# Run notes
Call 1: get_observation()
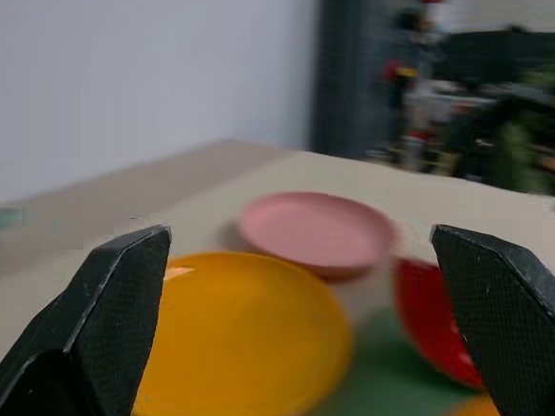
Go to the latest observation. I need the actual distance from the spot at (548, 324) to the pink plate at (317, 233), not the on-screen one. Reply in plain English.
The real-world distance between the spot at (548, 324) and the pink plate at (317, 233) is approximately 0.410 meters.
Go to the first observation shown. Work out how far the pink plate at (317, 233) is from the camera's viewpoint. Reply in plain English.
The pink plate at (317, 233) is at a depth of 0.471 meters.
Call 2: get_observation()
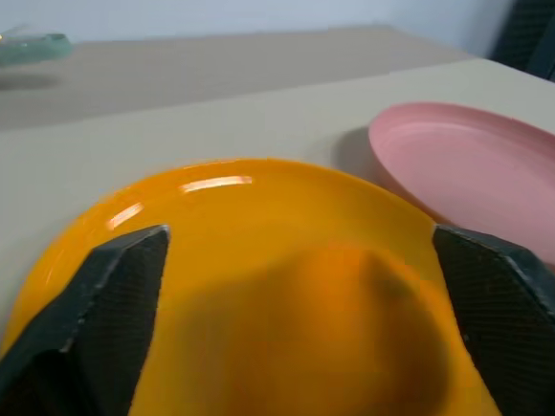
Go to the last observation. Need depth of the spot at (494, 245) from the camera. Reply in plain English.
The range from the camera to the spot at (494, 245) is 0.078 meters.
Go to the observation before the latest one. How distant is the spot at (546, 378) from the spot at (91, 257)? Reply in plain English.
The actual distance between the spot at (91, 257) and the spot at (546, 378) is close to 0.083 meters.
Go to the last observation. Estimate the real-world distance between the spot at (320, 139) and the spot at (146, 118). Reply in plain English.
The vector from the spot at (320, 139) to the spot at (146, 118) has a length of 0.135 meters.
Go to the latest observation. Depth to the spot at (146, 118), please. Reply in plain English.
The spot at (146, 118) is at a depth of 0.287 meters.
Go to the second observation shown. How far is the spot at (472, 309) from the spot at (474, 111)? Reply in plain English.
Measured point to point, the spot at (472, 309) and the spot at (474, 111) are 0.300 meters apart.
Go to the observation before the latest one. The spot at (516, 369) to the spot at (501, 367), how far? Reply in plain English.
The Euclidean distance from the spot at (516, 369) to the spot at (501, 367) measures 0.004 meters.
